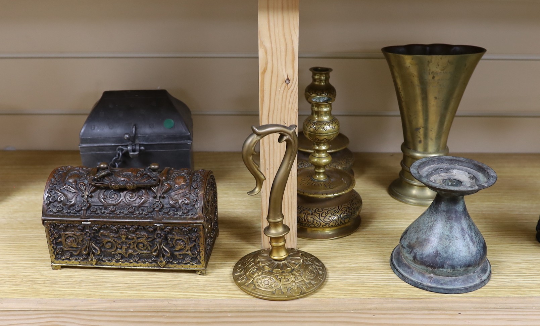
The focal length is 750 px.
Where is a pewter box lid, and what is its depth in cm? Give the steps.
Pixel: (137, 131)
Edge pixels: (81, 132), (192, 129)
Size in the image = sqrt((192 - 81)^2 + (132 - 129)^2) = 111 px
Physical size: about 14.3 cm
Depth = focal length * physical size / size in the image = 750 * 14.3 / 111 = 96.6 cm
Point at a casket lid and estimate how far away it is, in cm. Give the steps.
Pixel: (127, 194)
Edge pixels: (43, 196), (210, 196)
Size in the image = 210 - 43 = 167 px
Physical size: about 17.9 cm
Depth = focal length * physical size / size in the image = 750 * 17.9 / 167 = 80.4 cm
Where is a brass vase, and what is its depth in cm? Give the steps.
Pixel: (427, 105)
Edge pixels: (407, 202), (438, 44)
Size in the image = sqrt((438 - 407)^2 + (202 - 44)^2) = 161 px
Physical size: about 19.9 cm
Depth = focal length * physical size / size in the image = 750 * 19.9 / 161 = 92.7 cm
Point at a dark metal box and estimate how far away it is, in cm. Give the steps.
Pixel: (131, 218)
Edge pixels: (43, 215), (216, 219)
Size in the image = sqrt((216 - 43)^2 + (219 - 215)^2) = 173 px
Physical size: about 18.6 cm
Depth = focal length * physical size / size in the image = 750 * 18.6 / 173 = 80.6 cm
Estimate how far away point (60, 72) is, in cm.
112.1
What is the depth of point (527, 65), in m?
1.097
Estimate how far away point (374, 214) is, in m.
0.945
